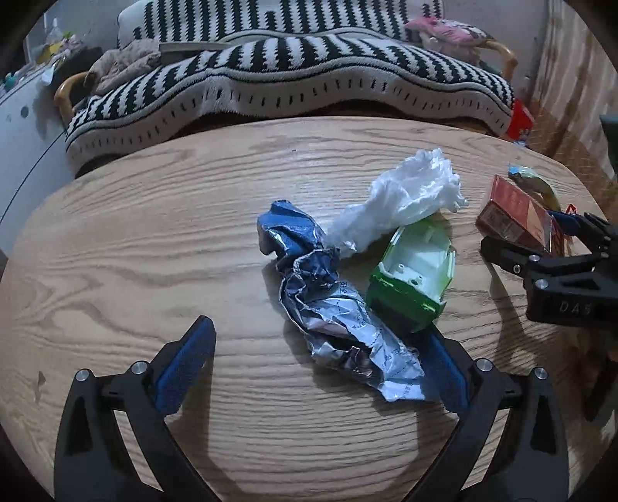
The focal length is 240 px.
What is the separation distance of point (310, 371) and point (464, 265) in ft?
0.38

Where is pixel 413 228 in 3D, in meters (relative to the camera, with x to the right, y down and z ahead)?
(0.058, -0.013, 0.124)

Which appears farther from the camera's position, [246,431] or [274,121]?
[274,121]

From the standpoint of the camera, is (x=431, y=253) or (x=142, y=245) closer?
(x=431, y=253)

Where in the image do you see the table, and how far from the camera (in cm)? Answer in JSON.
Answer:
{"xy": [135, 251], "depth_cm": 14.3}

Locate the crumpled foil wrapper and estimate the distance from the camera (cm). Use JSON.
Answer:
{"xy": [332, 309], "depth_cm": 9.4}

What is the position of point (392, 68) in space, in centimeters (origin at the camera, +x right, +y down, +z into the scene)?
(21.5, -47.4, 45.5)

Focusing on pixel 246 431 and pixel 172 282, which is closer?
pixel 246 431

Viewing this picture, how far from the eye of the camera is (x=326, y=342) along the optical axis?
9.1 cm

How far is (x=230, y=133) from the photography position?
224 millimetres

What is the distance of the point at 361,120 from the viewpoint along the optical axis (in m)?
0.23

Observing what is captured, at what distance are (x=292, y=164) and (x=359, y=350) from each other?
0.15 meters

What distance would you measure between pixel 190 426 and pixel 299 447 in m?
0.06

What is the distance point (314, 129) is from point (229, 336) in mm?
205

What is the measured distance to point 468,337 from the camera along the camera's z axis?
107 millimetres

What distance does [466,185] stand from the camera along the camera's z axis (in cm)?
17.7

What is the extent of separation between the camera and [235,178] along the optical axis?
0.589 feet

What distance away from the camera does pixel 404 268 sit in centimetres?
10.1

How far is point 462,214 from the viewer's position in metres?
0.16
